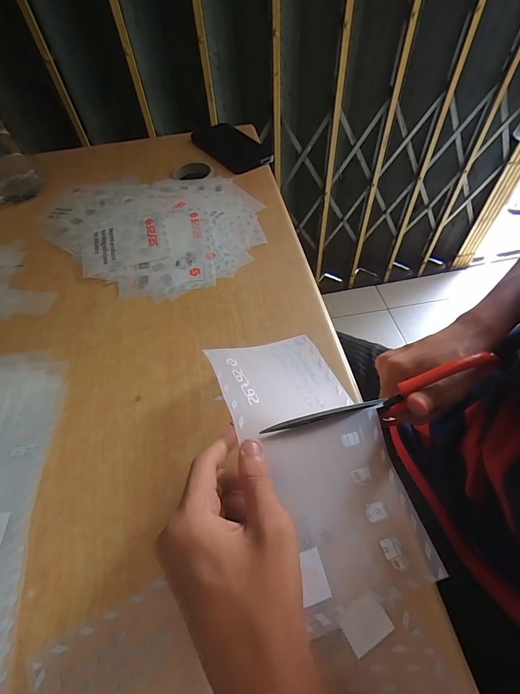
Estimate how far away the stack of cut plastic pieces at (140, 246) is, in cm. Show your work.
Opposite edges: (47, 239), (262, 228)
Physical size ~ 29.1 cm
Apparent size = sqrt((262 - 47)**2 + (239 - 228)**2) = 215 px
Focal length ~ 330 px
Distance from the camera = focal length * physical size / apparent size = 330 * 29.1 / 215 = 44.7 cm
